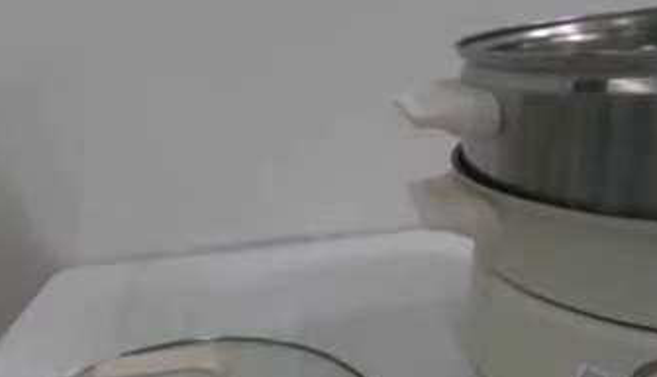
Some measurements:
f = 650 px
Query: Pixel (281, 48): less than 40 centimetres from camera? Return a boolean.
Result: false
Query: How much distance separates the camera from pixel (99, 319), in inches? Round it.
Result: 23
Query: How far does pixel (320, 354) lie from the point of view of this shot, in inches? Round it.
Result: 19
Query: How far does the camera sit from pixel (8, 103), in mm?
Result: 676
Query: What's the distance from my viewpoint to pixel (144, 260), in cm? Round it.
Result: 72
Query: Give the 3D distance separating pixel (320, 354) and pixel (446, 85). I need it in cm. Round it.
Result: 22
